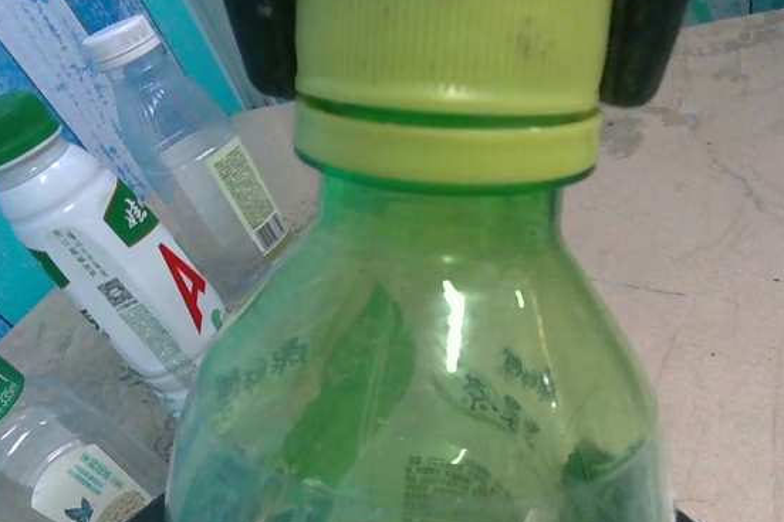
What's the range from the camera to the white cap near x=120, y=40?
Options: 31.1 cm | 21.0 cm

31.1 cm

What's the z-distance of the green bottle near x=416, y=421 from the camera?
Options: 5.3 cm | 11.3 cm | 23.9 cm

5.3 cm

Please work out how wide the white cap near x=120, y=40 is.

2.3 cm

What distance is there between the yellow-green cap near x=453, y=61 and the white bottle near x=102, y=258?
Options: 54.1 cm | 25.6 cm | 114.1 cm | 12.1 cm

25.6 cm

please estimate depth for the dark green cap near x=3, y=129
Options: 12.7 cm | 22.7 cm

22.7 cm

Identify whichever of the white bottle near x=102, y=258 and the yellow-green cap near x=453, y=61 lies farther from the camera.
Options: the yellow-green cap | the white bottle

the white bottle

